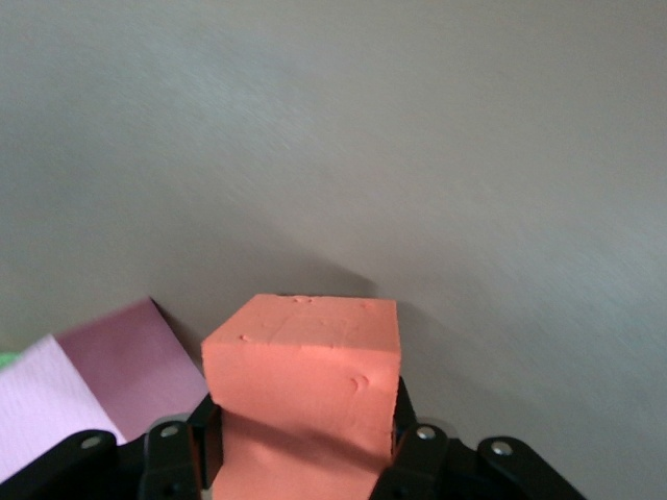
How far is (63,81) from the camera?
199mm

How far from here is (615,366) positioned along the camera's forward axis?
0.19 metres

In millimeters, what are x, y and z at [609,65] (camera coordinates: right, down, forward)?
(116, -80, 170)

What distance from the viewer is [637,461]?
19.3 cm

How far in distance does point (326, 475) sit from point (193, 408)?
0.310ft

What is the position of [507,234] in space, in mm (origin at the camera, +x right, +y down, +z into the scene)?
(78, -9, 185)

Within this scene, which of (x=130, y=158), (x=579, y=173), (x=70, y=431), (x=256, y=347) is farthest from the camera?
(x=130, y=158)

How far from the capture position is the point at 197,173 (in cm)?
19.8

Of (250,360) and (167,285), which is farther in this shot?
(167,285)

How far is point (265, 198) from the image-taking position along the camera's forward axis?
0.642ft

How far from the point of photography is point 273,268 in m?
0.20

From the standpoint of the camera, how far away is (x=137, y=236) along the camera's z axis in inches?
8.14

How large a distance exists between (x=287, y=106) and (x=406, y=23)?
6.4cm

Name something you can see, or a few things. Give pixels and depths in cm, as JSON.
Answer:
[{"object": "loose pink cube", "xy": [94, 381], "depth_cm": 15.4}]

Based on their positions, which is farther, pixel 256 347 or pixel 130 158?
pixel 130 158

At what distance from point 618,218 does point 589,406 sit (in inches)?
3.56

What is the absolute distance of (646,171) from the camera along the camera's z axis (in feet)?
0.57

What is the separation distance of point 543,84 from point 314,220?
118 mm
